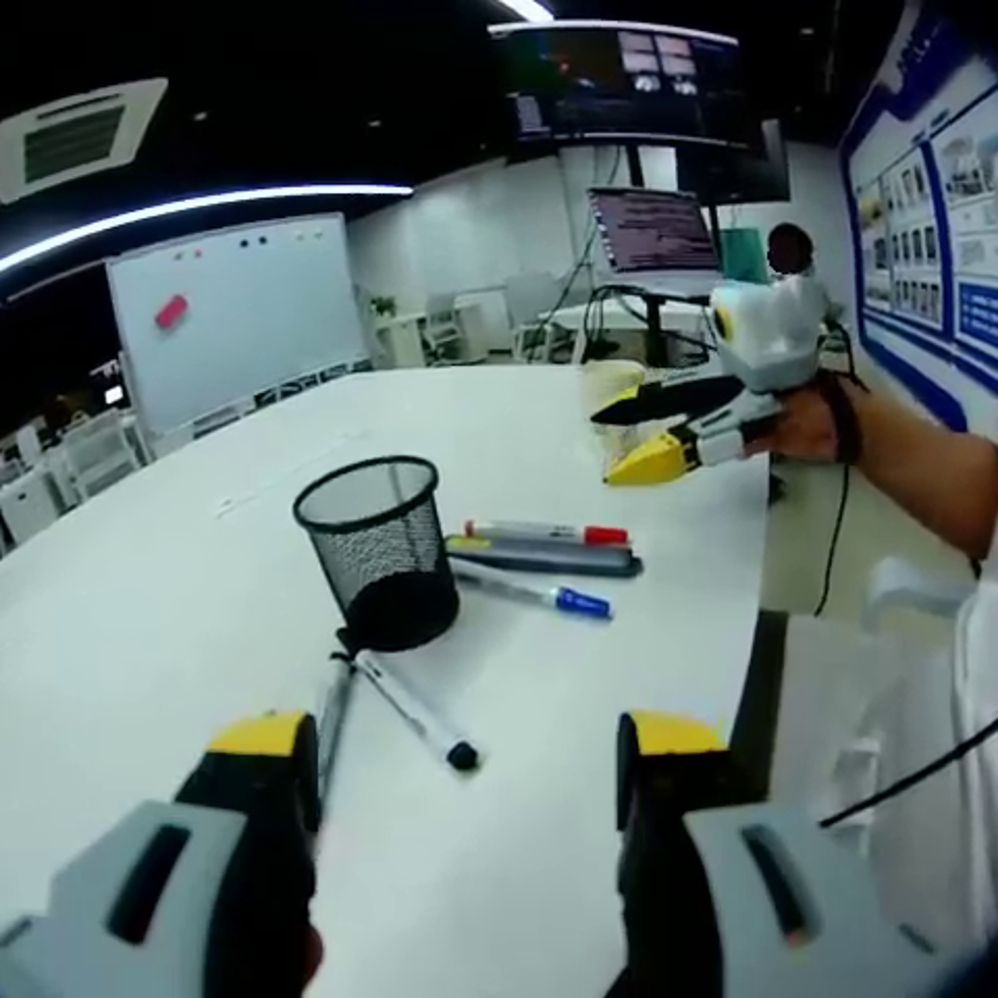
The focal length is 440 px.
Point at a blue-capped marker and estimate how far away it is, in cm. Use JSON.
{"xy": [485, 576], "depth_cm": 30.2}
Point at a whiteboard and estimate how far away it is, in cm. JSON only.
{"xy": [269, 312], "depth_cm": 125.6}
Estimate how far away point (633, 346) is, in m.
2.446
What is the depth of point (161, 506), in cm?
59.3
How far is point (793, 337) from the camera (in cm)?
21.4
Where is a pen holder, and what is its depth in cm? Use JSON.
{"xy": [383, 581], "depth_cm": 23.8}
